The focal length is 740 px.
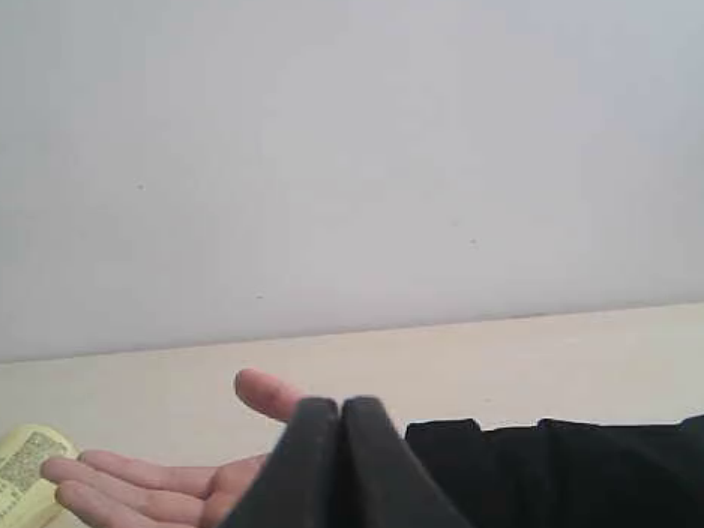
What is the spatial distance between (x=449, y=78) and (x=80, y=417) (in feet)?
1.375

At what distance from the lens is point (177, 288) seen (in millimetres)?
706

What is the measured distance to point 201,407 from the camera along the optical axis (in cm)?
61.1

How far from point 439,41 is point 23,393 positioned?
1.563 feet

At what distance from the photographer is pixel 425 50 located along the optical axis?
61.8cm

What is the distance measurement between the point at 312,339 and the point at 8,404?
0.274 meters

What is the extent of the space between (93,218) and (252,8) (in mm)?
241

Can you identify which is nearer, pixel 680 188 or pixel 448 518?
pixel 448 518

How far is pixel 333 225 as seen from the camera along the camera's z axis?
68.1cm

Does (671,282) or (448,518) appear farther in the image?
(671,282)

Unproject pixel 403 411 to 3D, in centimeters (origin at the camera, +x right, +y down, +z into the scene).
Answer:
(3.9, 11.4, 57.5)

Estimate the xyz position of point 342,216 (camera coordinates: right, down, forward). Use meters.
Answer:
(-0.008, -0.043, 0.677)

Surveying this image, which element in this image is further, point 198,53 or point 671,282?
point 671,282

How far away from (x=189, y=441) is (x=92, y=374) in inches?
6.71

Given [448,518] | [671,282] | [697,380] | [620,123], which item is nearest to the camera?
[448,518]

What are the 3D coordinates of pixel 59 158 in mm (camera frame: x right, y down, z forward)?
(-260, -94, 653)

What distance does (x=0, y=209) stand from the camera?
67.2cm

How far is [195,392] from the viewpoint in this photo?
0.636m

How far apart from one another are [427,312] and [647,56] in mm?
296

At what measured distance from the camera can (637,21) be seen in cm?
61.1

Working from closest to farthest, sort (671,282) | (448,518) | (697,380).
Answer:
1. (448,518)
2. (697,380)
3. (671,282)

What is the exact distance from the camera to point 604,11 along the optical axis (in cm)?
60.8

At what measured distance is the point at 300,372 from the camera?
0.650 meters
